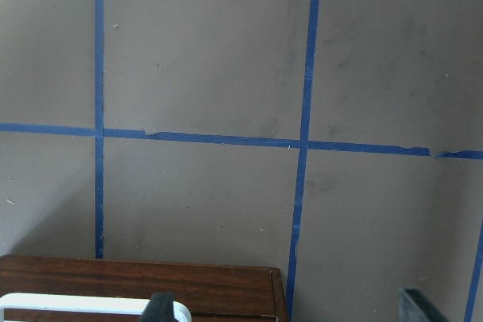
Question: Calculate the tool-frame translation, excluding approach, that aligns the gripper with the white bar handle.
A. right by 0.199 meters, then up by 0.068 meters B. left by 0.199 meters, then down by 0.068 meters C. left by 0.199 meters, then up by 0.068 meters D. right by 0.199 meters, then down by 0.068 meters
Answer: B

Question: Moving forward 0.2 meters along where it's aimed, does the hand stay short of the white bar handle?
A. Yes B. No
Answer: B

